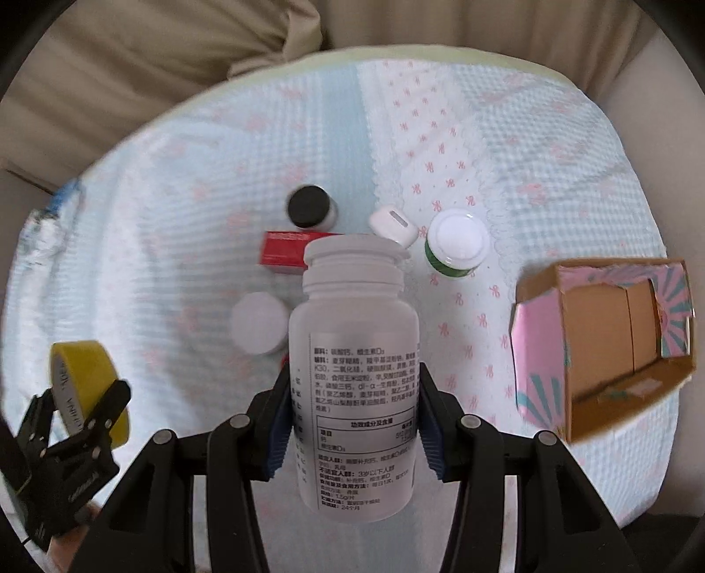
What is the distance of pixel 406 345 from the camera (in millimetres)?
89

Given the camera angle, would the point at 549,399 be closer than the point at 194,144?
Yes

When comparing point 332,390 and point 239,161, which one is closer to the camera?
point 332,390

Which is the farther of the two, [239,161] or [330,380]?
[239,161]

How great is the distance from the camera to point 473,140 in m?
0.303

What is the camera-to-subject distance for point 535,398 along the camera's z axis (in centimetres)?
21.8

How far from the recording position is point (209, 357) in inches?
11.60

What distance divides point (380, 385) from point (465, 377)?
21.7cm

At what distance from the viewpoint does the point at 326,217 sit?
0.886 feet

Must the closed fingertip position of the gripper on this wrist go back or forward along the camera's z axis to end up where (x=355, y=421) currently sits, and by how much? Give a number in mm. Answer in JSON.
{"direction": "back", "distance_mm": 50}

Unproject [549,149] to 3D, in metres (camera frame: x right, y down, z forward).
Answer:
(0.302, -0.225, 0.286)

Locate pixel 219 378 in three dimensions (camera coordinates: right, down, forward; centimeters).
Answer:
(-16.1, 9.9, 28.8)

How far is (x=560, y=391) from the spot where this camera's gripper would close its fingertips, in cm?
18.8

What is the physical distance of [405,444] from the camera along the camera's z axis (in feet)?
0.283

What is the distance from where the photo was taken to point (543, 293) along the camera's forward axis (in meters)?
0.205

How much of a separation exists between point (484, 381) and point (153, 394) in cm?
43.1

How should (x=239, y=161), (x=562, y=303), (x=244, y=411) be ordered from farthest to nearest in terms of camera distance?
1. (x=239, y=161)
2. (x=244, y=411)
3. (x=562, y=303)

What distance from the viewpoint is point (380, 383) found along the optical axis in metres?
0.081

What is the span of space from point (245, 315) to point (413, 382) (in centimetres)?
23.7

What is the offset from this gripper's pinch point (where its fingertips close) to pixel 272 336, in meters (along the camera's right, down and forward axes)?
(-0.085, 0.005, 0.144)

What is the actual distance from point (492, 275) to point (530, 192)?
13.7 centimetres

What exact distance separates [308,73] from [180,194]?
0.314 metres

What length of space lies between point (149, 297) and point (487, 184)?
496mm

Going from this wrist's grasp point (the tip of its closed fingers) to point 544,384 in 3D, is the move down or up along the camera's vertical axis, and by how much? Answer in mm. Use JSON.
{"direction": "down", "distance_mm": 48}

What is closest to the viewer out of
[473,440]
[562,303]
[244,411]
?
[473,440]

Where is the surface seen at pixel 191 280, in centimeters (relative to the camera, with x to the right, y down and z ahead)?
(-21.6, -2.2, 31.7)

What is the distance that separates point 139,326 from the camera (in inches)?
12.43
